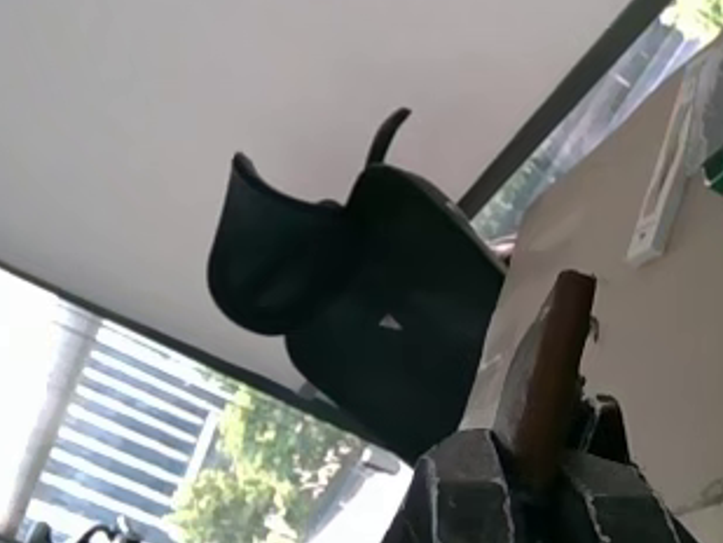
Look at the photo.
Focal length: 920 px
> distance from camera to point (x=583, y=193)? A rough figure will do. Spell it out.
eighty-one centimetres
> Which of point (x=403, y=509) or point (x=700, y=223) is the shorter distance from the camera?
point (x=403, y=509)
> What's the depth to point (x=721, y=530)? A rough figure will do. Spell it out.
thirty-eight centimetres
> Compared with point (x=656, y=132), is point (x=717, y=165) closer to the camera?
yes
